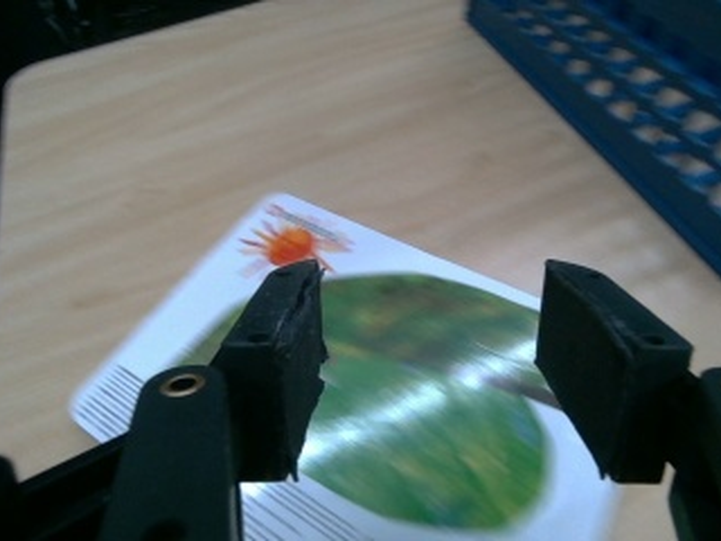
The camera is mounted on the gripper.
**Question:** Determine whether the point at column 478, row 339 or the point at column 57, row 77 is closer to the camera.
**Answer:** The point at column 478, row 339.

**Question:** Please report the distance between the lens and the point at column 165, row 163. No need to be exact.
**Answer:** 28 cm.

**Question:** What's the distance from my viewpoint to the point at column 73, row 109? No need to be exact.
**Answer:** 32 cm.

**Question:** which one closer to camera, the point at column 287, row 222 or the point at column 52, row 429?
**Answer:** The point at column 52, row 429.

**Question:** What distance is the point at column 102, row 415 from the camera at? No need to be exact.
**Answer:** 19 cm.

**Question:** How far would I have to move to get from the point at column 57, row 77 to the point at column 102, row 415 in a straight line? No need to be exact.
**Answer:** 27 cm.

